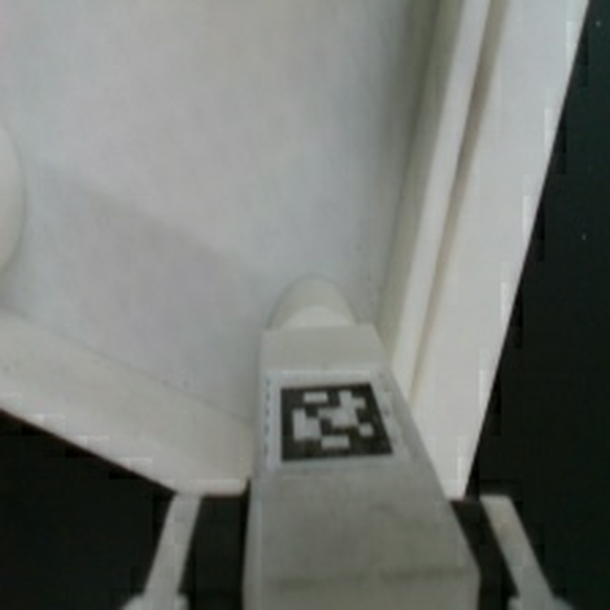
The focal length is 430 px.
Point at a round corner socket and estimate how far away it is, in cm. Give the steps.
Location: (309, 303)
Endpoints: (277, 305), (345, 301)
Apparent size = √((345 - 277)² + (305 - 301)²) = 68 px
True size ≈ 2.3 cm
Distance from the camera = focal length · true size / apparent size = 430 · 2.3 / 68 = 14.5 cm
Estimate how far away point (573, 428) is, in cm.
16.0
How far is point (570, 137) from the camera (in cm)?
14.7
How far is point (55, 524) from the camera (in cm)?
15.4
